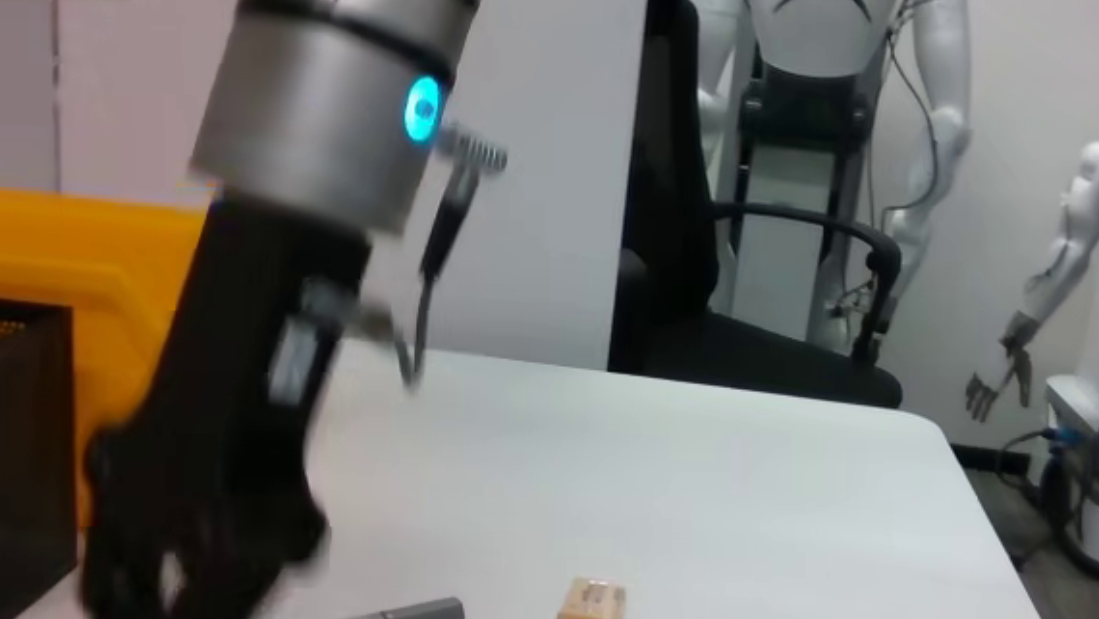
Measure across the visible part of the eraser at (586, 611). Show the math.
Real span ≈ 2.3 cm
Edge pixels: (563, 607), (622, 618)
Apparent span = sqrt((622 - 563)^2 + (618 - 607)^2) = 60 px
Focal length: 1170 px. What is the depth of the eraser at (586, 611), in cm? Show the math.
Depth = focal length * real span / apparent span = 1170 * 2.3 / 60 = 44.9 cm
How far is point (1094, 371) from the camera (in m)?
2.699
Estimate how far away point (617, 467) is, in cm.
64.6
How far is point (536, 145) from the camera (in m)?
0.835
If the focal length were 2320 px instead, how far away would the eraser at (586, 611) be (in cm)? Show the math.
Depth = focal length * real span / apparent span = 2320 * 2.3 / 60 = 88.9 cm
